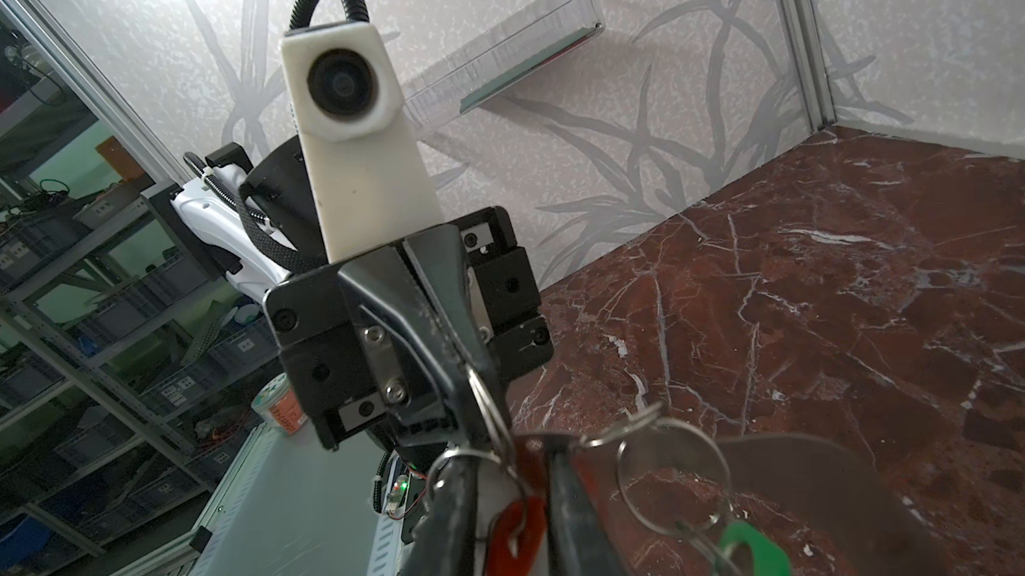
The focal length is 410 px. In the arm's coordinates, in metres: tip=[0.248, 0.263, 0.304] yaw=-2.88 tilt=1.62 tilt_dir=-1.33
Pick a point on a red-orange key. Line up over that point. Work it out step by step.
Red-orange key: at (514, 540)
Going straight down, the gripper lands at: (501, 472)
Offset right in the picture ≈ 0.000 m
Offset up in the picture ≈ -0.011 m
Picture right, in the arm's axes = (cos(yaw), sin(yaw)) = (cos(-2.88), sin(-2.88)) = (-0.966, -0.259)
Picture up, in the arm's axes = (-sin(yaw), cos(yaw)) = (0.259, -0.966)
Move = offset right × picture right + offset up × picture up = 0.000 × (-0.966, -0.259) + (-0.011) × (0.259, -0.966) = (-0.003, 0.011) m
Target = tip + move = (0.248, 0.263) + (-0.003, 0.011) = (0.245, 0.274) m
Length of the move = √((-0.003)² + 0.011²) = 0.011 m
Lined up before the move (within 0.02 m)? 0.011 < 0.02, so yes
